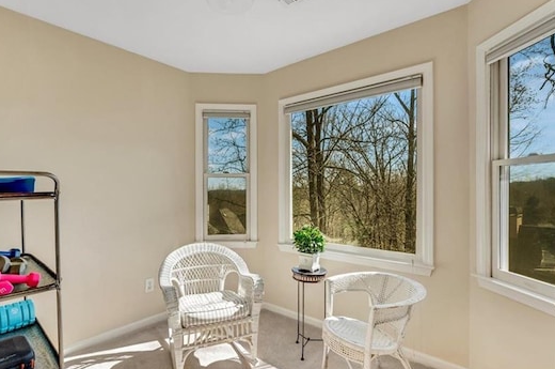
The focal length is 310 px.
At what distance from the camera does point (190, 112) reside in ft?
10.2

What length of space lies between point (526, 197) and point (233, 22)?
218 centimetres

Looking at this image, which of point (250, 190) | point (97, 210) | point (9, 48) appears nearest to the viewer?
point (9, 48)

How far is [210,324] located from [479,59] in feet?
8.03

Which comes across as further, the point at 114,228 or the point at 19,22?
the point at 114,228

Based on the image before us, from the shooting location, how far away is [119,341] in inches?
96.7

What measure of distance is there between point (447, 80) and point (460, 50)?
20 centimetres

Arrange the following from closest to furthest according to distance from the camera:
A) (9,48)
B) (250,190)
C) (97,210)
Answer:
(9,48) < (97,210) < (250,190)

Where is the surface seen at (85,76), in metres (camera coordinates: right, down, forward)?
(-1.53, -0.86, 2.36)

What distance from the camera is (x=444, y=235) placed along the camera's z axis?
7.22ft

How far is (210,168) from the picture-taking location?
10.4ft

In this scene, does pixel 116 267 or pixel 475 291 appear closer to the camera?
pixel 475 291

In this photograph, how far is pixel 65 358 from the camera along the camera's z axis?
7.14 ft

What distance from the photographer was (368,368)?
1.67m

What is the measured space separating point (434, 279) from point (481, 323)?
0.35 m

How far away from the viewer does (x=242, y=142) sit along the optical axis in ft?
10.6

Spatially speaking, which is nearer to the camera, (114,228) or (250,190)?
(114,228)

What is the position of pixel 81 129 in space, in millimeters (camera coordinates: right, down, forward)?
(-1542, -428, 2327)

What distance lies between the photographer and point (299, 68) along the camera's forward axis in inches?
117

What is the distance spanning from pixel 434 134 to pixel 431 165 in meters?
0.22

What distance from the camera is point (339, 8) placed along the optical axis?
209cm

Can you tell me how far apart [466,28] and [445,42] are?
13 cm

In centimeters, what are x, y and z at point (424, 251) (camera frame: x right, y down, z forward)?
(106, 49, 229)
